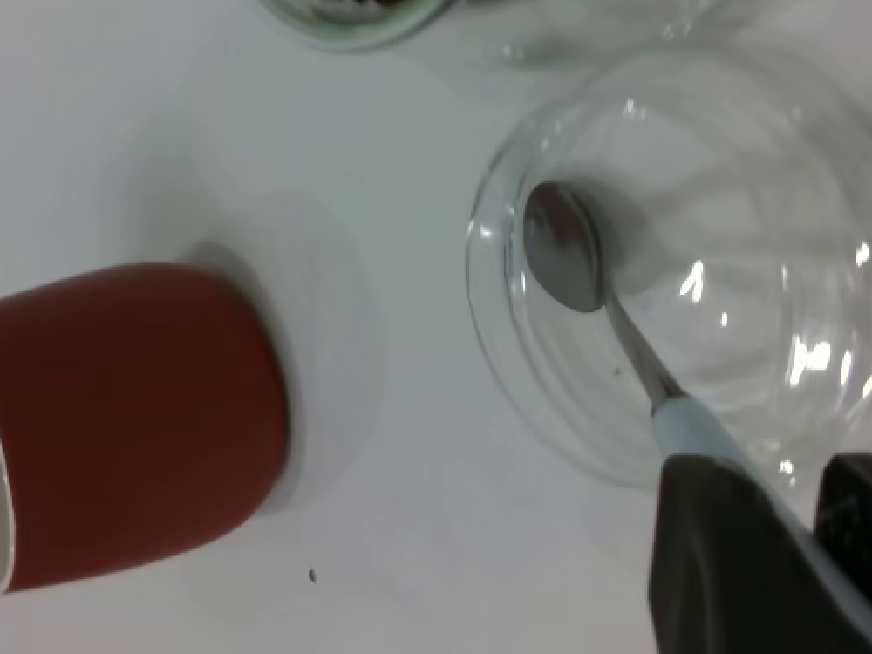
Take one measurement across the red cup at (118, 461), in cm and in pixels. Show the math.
Real size ~ 8.6 cm
Opposite edges: (69, 279), (146, 562)
Size in pixels = sqrt((146 - 69)**2 + (562 - 279)**2) = 293 px
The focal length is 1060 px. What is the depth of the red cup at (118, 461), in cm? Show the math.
Depth = focal length * real size / size in pixels = 1060 * 8.6 / 293 = 31.1 cm
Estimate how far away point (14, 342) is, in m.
0.29
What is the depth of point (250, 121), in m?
0.32
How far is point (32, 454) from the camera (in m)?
0.28
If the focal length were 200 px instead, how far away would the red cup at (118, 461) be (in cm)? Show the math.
Depth = focal length * real size / size in pixels = 200 * 8.6 / 293 = 5.9 cm
